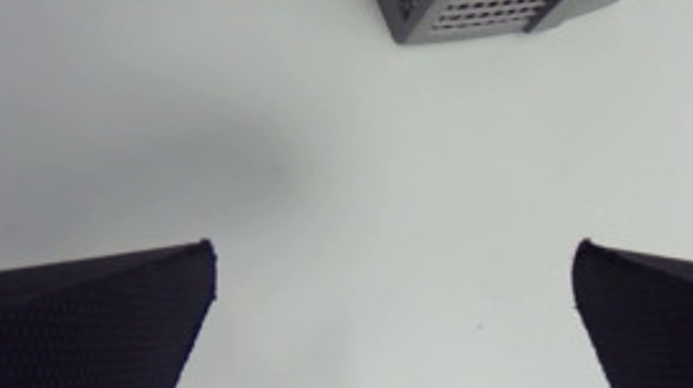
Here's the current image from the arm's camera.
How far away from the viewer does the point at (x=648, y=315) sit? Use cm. The point at (x=648, y=315) sits about 8.2 centimeters away.
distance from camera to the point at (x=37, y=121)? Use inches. I'd say 7.8 inches.
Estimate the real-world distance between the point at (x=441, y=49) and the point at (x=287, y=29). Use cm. The distance is about 6.8 centimeters.
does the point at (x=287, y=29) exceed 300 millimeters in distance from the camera No.
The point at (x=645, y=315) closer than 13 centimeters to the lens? Yes.
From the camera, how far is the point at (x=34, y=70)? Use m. Close to 0.203 meters.
